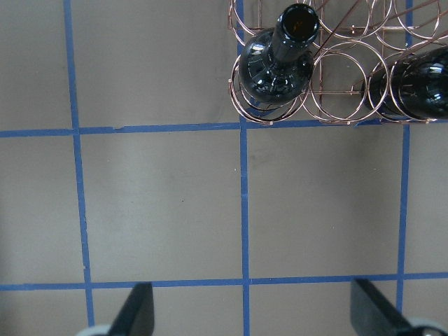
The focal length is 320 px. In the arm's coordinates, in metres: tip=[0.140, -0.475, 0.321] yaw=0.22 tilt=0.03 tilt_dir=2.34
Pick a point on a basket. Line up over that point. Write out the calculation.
Basket: at (336, 89)
Where the gripper would land: (238, 192)
Gap right in the picture ≈ 0.144 m
Gap up in the picture ≈ 0.147 m
Picture right, in the arm's axes = (cos(yaw), sin(yaw)) = (cos(0.22), sin(0.22)) = (0.976, 0.218)
Picture up, in the arm's axes = (-sin(yaw), cos(yaw)) = (-0.218, 0.976)
Move = gap right × picture right + gap up × picture up = 0.144 × (0.976, 0.218) + 0.147 × (-0.218, 0.976) = (0.108, 0.175) m
New position = tip + move = (0.140, -0.475) + (0.108, 0.175) = (0.248, -0.300) m
Length of the move = √(0.108² + 0.175²) = 0.206 m
Lined up before moving (within 0.02 m)? 0.206 ≥ 0.02, so no
